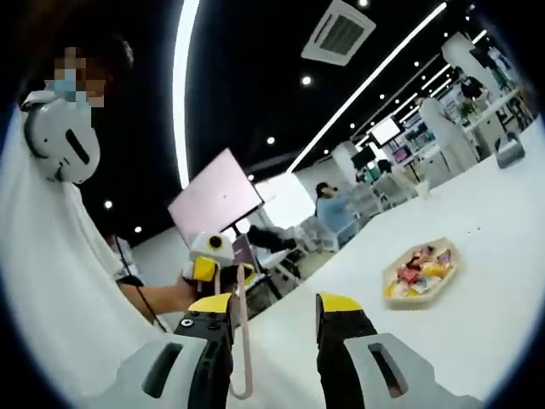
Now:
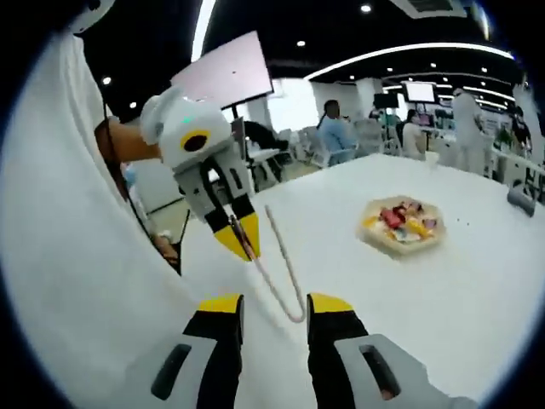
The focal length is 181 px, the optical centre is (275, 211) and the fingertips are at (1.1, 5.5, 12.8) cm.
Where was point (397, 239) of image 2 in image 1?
[419, 292]
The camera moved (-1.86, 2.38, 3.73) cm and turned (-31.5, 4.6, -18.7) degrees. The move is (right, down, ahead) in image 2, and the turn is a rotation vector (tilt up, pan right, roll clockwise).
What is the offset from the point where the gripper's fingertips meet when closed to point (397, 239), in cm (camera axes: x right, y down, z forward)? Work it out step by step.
Match in image 1: (419, 292)
Lens distortion: too large to triangulate
Depth by eye: about 28.4 cm
Right of the camera: about 23.1 cm
Down from the camera: about 5.3 cm
Offset = (right, down, depth) - fingertips = (23.1, 5.3, 28.4) - (1.1, 5.5, 12.8) = (22.0, -0.2, 15.6) cm
Between the fingers? no
